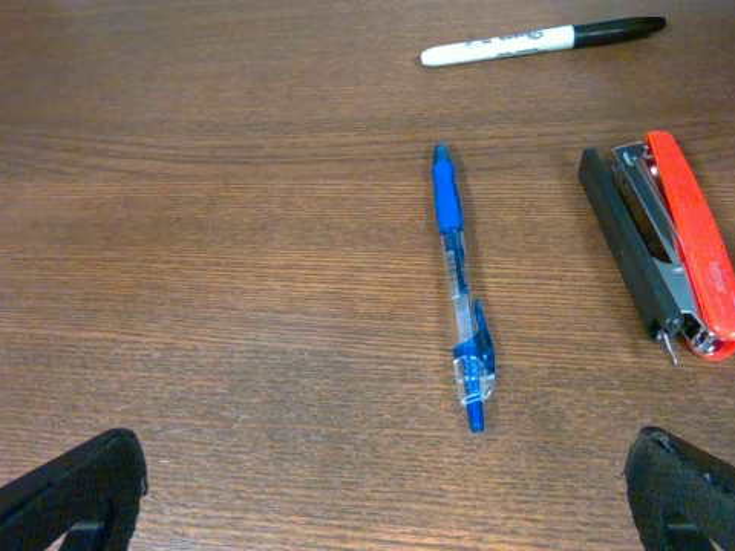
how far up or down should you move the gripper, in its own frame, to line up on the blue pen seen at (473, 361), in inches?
1.7 inches down.
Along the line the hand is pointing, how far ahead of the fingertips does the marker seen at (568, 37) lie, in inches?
9.5 inches.
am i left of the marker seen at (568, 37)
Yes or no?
Yes.
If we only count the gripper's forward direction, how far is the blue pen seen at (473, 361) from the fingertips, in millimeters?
87 millimeters.
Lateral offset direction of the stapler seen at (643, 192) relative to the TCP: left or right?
Right.
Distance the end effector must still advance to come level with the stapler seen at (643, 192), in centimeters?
13.3 centimeters.
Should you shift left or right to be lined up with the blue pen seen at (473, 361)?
Right.
